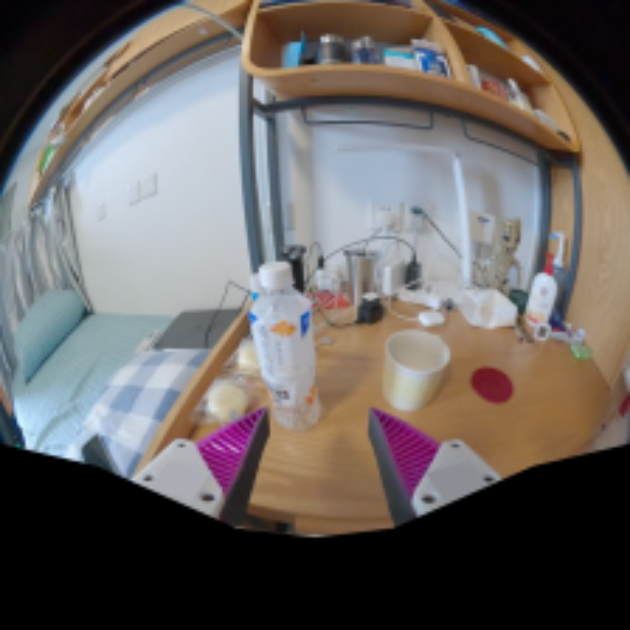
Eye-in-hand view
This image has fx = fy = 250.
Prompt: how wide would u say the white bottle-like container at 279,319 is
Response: 5.5 centimeters

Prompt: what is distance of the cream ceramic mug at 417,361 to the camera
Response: 34.2 centimeters

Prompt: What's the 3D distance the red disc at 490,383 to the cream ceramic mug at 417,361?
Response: 14.4 centimeters

